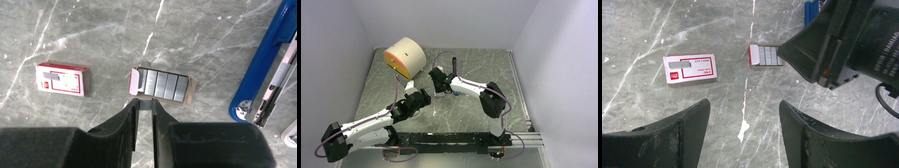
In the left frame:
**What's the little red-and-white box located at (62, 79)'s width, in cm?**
4.0 cm wide.

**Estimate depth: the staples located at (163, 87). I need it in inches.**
Close to 7.9 in.

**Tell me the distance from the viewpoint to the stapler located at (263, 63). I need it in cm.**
The stapler located at (263, 63) sits about 17.6 cm away.

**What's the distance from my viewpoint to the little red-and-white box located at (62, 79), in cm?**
It's 20.5 cm away.

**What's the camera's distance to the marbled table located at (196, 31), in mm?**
Around 184 mm.

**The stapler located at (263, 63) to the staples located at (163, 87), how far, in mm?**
Roughly 122 mm in a straight line.

